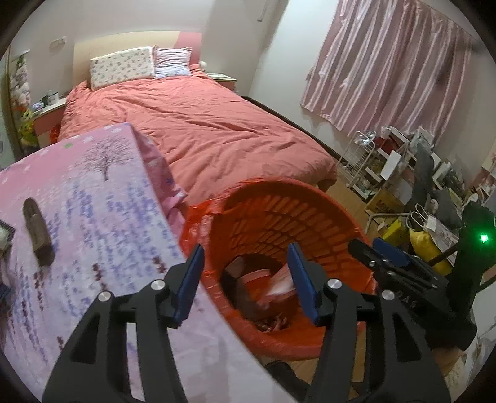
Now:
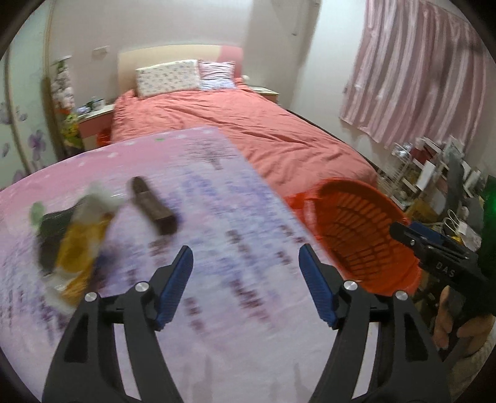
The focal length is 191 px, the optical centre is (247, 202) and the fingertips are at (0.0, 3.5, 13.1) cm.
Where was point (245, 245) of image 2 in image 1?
[106, 284]
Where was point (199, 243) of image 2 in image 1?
[67, 278]
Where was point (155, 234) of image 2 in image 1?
[37, 265]
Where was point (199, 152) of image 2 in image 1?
[96, 159]
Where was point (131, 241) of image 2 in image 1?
[23, 271]
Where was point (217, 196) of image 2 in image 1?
[93, 216]
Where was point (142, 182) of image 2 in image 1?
[34, 202]
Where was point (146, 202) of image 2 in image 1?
[34, 227]
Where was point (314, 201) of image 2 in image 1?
[214, 216]
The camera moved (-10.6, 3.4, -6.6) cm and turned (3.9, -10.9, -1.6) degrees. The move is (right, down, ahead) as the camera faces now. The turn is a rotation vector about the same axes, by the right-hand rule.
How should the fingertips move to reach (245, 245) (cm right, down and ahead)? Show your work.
In image 1: (106, 284)
Lens distortion: too large to triangulate
Depth by eye ≈ 21.6 cm
Right of the camera = (x − centre x) × depth / focal length = (245 − 247) × 21.6 / 191 = -0.2 cm
Down from the camera = (y − centre y) × depth / focal length = (245 − 202) × 21.6 / 191 = 4.9 cm
From the fingertips = (right, down, depth) − fingertips = (-0.2, 4.9, 21.6) − (0.0, 3.5, 13.1) = (-0.2, 1.4, 8.5) cm
Between the fingers? no
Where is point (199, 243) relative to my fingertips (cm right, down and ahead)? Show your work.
In image 1: (67, 278)
Lens distortion: too large to triangulate
Depth by eye ≈ 20.8 cm
Right of the camera ≈ -5.4 cm
Down from the camera ≈ 4.6 cm
From the fingertips = (right, down, depth) − fingertips = (-5.4, 4.6, 20.8) − (0.0, 3.5, 13.1) = (-5.4, 1.1, 7.7) cm
Between the fingers? no
